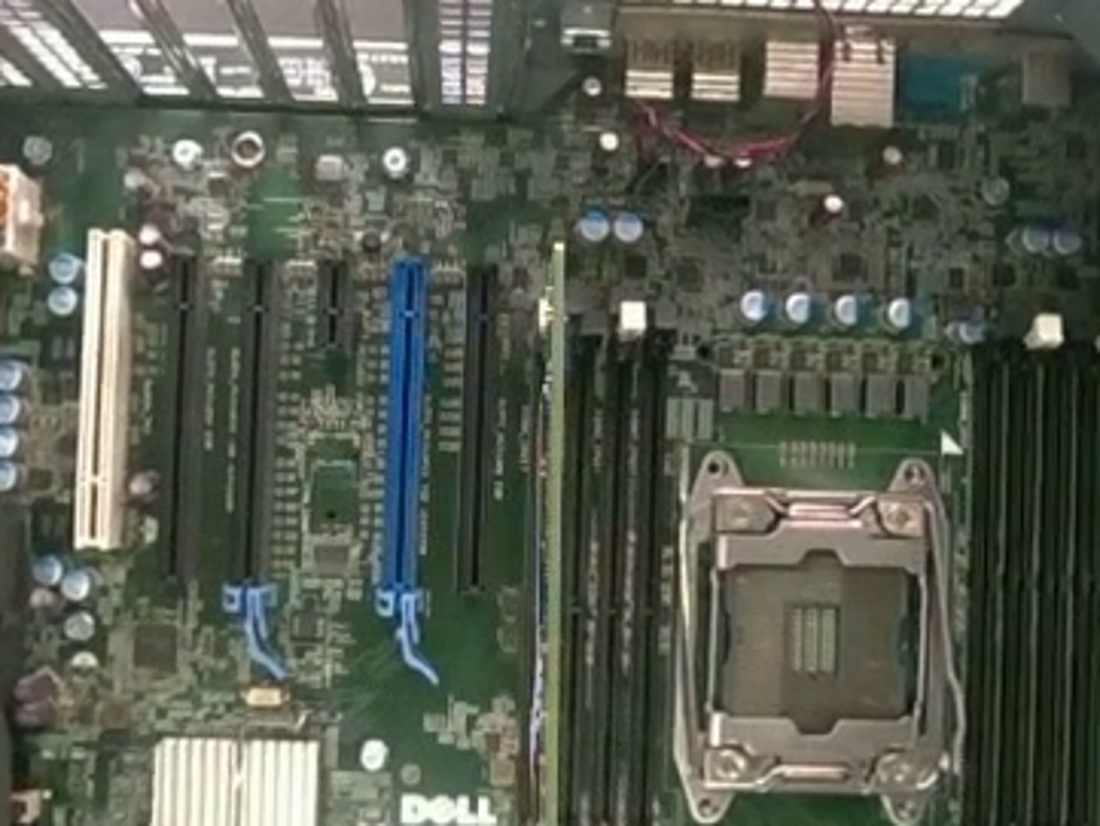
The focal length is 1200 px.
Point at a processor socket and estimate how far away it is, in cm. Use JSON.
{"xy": [818, 684], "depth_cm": 33.7}
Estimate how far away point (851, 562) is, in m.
0.334
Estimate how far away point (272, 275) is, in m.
0.332
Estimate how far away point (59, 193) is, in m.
0.338
